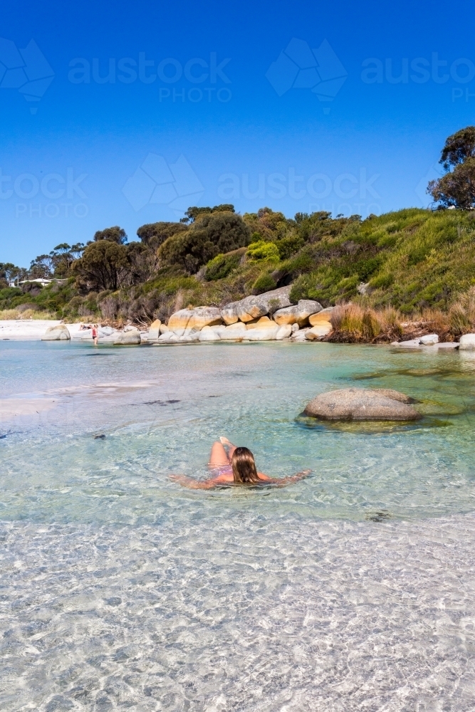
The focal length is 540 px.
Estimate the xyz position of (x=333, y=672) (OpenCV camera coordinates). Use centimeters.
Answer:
(38, 124, 209)

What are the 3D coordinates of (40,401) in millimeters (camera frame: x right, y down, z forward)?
(-3173, 727, 8617)

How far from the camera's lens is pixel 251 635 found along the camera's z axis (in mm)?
2332

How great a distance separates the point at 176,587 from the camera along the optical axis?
2760mm

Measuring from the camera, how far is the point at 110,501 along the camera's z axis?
13.3ft

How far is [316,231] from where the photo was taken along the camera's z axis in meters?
39.7

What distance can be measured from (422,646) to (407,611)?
257mm

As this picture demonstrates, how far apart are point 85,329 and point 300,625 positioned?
113ft

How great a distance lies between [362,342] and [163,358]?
745cm

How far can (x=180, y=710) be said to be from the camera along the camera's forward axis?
192cm

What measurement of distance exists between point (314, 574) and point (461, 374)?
27.5 ft

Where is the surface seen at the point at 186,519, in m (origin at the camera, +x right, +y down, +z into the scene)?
(-0.35, 1.12, 3.67)

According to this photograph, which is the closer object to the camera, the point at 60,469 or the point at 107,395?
the point at 60,469

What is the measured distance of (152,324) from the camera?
3244cm

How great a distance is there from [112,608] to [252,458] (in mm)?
1976

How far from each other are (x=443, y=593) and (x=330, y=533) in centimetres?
87

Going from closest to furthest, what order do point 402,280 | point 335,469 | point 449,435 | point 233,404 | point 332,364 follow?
point 335,469 < point 449,435 < point 233,404 < point 332,364 < point 402,280

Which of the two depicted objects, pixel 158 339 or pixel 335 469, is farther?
pixel 158 339

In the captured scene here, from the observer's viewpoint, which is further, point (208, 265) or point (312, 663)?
point (208, 265)

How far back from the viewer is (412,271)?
976 inches

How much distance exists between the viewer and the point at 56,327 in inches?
1323

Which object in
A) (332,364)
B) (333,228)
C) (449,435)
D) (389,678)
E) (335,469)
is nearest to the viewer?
(389,678)

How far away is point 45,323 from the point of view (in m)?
43.0
